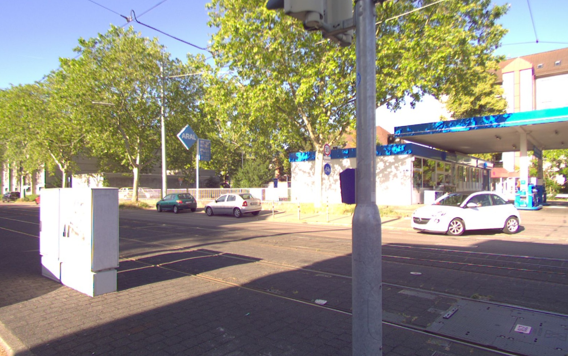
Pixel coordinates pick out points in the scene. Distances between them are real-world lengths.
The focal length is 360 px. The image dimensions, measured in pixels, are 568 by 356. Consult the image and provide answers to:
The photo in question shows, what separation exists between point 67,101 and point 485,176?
43.1 m

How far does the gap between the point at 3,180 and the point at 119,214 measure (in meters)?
93.7

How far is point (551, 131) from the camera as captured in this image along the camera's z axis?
22.3 m

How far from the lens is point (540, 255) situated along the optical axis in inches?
298

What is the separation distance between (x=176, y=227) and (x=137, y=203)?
782 inches

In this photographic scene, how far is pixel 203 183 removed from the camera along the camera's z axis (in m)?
56.4

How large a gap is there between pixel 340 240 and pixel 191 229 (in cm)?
589

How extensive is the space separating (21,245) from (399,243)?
32.4 feet

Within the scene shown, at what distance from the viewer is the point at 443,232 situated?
12.1 meters

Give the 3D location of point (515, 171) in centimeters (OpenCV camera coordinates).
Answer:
(3176, -85, 5101)

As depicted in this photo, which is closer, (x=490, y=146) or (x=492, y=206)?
(x=492, y=206)

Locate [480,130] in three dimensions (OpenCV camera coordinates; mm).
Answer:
(11490, -2663, 21637)

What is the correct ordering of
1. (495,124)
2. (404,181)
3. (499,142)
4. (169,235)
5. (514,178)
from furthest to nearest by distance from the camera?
(514,178), (499,142), (404,181), (495,124), (169,235)

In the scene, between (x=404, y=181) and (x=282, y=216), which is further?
(x=404, y=181)

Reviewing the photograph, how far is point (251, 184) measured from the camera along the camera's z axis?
32671 mm

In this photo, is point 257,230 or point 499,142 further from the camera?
point 499,142

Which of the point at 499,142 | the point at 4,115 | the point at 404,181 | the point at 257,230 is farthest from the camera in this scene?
the point at 4,115

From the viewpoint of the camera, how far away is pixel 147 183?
48.9 m

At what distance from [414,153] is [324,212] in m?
7.36

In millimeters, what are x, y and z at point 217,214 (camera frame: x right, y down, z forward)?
(-4130, 2212, 22320)

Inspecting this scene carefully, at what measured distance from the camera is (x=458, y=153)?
3195cm

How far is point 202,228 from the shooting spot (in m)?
13.1

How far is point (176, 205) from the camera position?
25.2 metres
